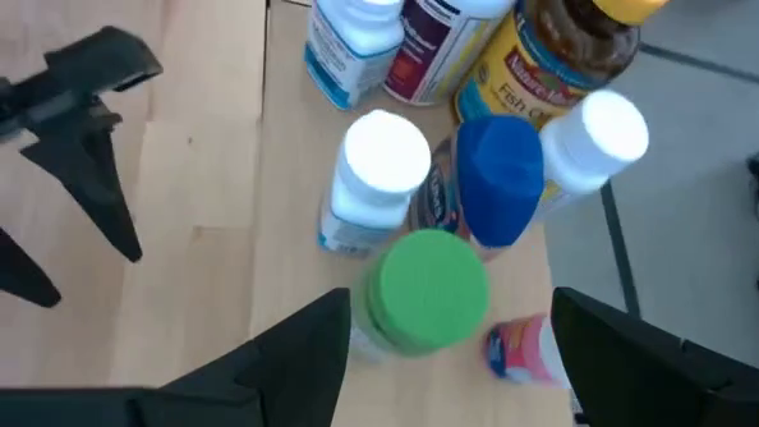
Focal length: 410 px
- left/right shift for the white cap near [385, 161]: left by 2 centimetres
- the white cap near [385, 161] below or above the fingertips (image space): above
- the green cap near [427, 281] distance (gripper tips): 4 centimetres
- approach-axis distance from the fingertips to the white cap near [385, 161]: 8 centimetres
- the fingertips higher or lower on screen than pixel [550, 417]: higher
